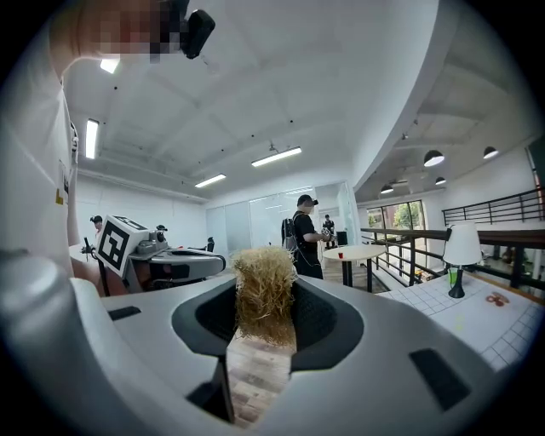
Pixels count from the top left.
Query: Can you see whether the point at (365, 169) or the point at (244, 158) is farther from the camera?
[A] the point at (244, 158)
[B] the point at (365, 169)
Result: A
Query: Please compute the straight-line distance between the point at (172, 122) and the point at (179, 213).
[A] 6.15 m
[B] 3.23 m
[C] 1.69 m
Result: B
Query: What's the z-distance of the point at (179, 213) from the camera?
[A] 4.31 m
[B] 6.75 m
Result: A
